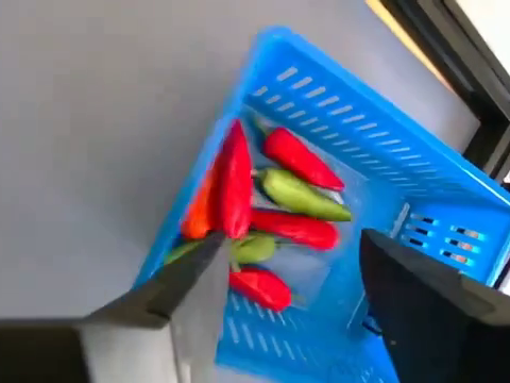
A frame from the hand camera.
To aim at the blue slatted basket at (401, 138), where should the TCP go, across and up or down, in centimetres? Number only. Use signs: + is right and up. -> 5.0, 2.5
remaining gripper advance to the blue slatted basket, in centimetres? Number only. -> 4.8
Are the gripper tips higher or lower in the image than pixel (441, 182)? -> lower
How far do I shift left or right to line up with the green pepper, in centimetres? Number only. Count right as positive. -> 1.2
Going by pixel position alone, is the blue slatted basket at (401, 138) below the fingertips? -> no
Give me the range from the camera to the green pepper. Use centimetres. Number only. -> 17.2
